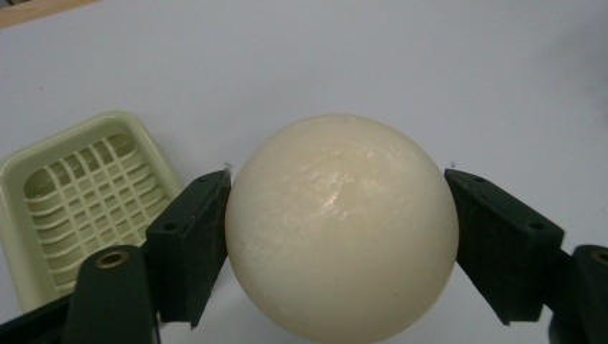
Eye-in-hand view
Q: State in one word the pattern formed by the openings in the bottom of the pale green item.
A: Grid
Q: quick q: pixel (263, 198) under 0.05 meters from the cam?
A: no
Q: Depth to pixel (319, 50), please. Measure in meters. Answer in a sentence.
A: Pixel (319, 50) sits 0.28 meters from the camera.
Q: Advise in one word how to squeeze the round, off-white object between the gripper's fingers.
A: Gently
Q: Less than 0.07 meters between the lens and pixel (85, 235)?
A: no
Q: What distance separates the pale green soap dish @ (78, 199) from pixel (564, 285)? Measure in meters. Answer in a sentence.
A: In the real scene, the pale green soap dish @ (78, 199) and pixel (564, 285) are separated by 0.22 meters, point to point.
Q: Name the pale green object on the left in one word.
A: Basket
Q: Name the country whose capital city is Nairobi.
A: Kenya
